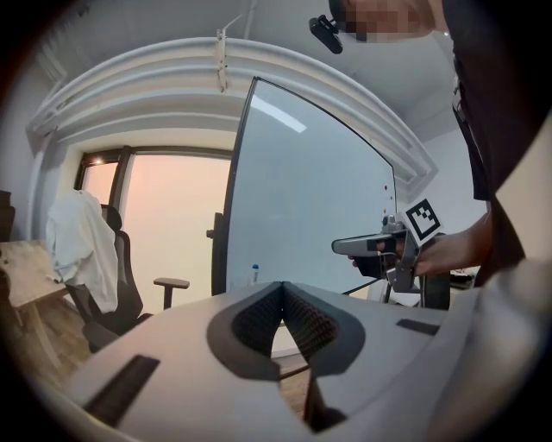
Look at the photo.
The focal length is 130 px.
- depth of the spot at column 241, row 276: 34.7 centimeters
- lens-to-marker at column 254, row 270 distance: 36.3 centimeters
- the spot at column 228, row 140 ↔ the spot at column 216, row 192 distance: 46.1 centimeters
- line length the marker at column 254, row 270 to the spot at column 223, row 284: 9.6 centimeters
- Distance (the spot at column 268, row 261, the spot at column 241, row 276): 9.3 centimeters
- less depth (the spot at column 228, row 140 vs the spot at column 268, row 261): The spot at column 268, row 261
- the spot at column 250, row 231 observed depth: 36.1 centimeters
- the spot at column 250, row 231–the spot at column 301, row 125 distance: 45.2 centimeters
